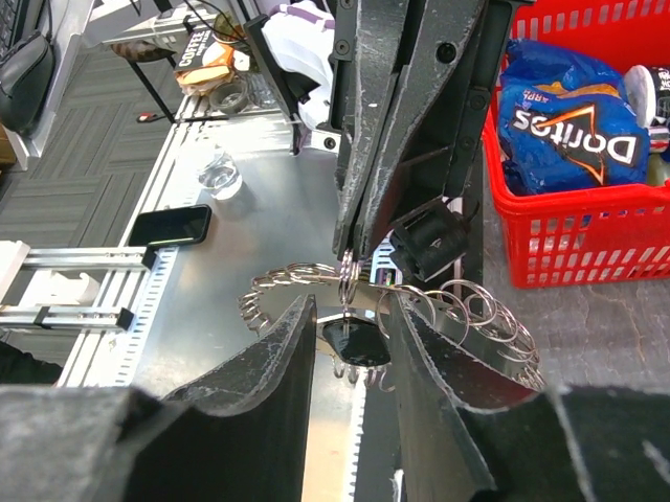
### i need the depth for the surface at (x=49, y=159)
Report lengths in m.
2.440 metres

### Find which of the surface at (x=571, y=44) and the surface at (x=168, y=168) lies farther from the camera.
the surface at (x=168, y=168)

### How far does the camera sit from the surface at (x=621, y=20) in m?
0.525 metres

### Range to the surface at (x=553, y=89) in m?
0.541 metres

